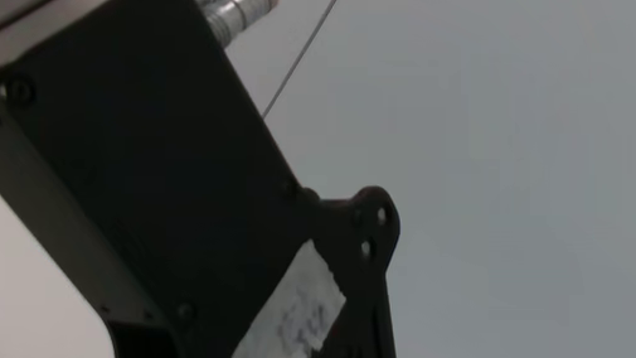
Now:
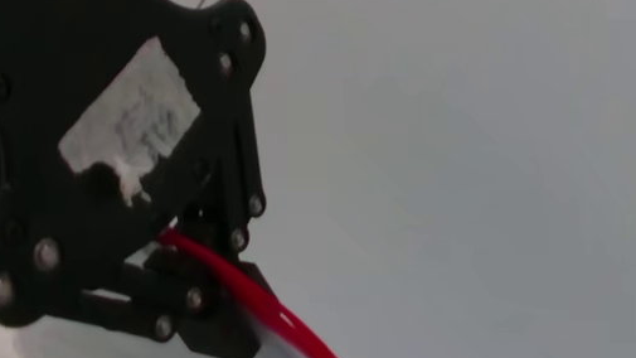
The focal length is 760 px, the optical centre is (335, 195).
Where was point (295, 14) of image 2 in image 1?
[373, 115]
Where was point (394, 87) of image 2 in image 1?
[475, 188]
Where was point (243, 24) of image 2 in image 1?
[380, 209]
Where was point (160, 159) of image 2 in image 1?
[313, 353]
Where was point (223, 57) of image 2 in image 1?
[364, 243]
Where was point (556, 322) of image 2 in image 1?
out of view
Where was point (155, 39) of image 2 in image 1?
[309, 241]
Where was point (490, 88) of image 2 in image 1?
[573, 190]
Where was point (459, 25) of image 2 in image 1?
[538, 128]
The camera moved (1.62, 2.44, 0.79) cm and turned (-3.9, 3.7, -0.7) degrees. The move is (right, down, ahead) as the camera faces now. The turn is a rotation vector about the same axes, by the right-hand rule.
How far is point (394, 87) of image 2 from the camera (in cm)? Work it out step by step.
Match in image 1: (475, 188)
Lens distortion: small
Corrected for the turn = (475, 188) rotated by (3.9, -3.7, 0.7) degrees = (425, 138)
Parallax in y = 138 - 87 = 51 px
Pixels from centre = 138 - 195 = -57 px
Depth = (focal length * move down - pixels from centre * move ahead) / parallax = (760 * 2.44 - (-57) * 0.79) / 51 = (1854.4 - (-45.03)) / 51 = 1899.43 / 51 = 37.2 cm
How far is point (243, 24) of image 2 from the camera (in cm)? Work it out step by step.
Match in image 1: (380, 209)
Lens distortion: small
Corrected for the turn = (380, 209) rotated by (3.9, -3.7, 0.7) degrees = (331, 157)
Parallax in y = 157 - 24 = 133 px
Pixels from centre = 157 - 195 = -38 px
Depth = (focal length * move down - pixels from centre * move ahead) / parallax = (760 * 2.44 - (-38) * 0.79) / 133 = (1854.4 - (-30.02)) / 133 = 1884.42 / 133 = 14.2 cm
